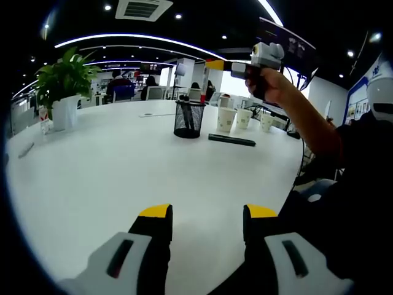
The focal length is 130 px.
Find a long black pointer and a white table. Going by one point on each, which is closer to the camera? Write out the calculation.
Long black pointer: at (231, 140), depth ≈ 38.6 cm
White table: at (123, 172), depth ≈ 19.0 cm
Comparison: 19.0 < 38.6
Closer to the camera: white table
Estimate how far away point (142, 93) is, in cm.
247.1
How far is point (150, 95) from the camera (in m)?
2.431
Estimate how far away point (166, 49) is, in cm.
401.2
